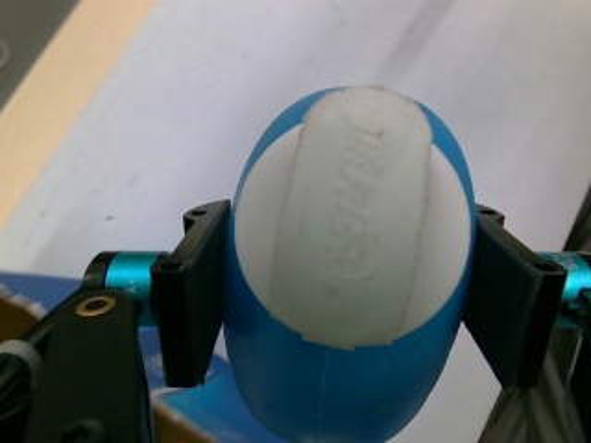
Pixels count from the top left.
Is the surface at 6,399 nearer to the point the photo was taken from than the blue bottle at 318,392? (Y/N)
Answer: Y
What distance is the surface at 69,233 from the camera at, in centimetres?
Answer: I'd say 40.4 centimetres.
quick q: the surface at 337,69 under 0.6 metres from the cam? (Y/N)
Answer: Y
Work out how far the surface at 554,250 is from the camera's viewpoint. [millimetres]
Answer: 392 millimetres or so.
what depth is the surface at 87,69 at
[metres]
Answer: About 0.450 metres from the camera.
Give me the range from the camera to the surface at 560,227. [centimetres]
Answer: 39.6 centimetres or so.
